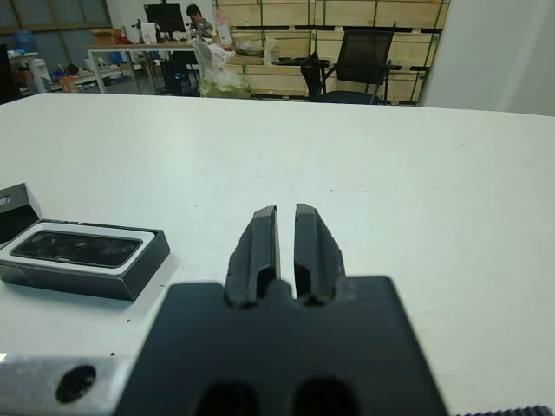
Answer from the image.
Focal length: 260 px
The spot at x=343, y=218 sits 24 cm from the camera.
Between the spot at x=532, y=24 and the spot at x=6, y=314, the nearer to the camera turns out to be the spot at x=6, y=314.
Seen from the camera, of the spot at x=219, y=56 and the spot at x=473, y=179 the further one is the spot at x=219, y=56.
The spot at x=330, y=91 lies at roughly 235 cm from the camera.
